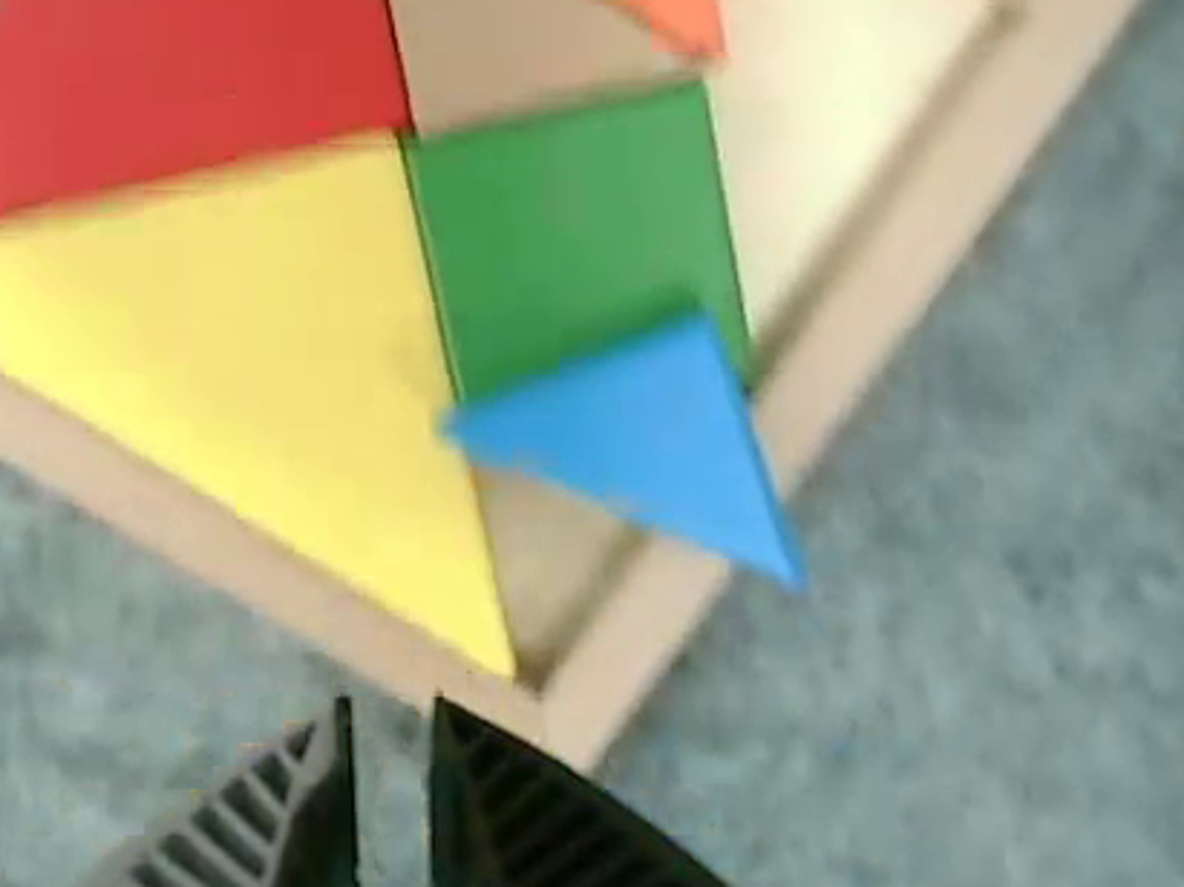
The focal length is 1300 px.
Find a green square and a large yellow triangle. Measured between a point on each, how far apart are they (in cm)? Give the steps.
Green square: pixel (571, 226), depth ≈ 15.1 cm
Large yellow triangle: pixel (240, 358), depth ≈ 15.6 cm
Offset in the image plane ≈ 4.2 cm
Depth offset = 15.6 - 15.1 = 0.5 cm
Straight-line distance = √(offset in the image plane² + depth offset²) = √(4.2² + 0.5²) = 4.2 cm
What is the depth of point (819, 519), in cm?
16.6
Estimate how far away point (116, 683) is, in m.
0.173
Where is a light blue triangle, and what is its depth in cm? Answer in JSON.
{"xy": [646, 430], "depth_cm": 15.0}
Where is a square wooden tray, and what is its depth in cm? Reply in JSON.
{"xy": [1032, 38], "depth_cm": 14.6}
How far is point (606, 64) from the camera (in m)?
0.149
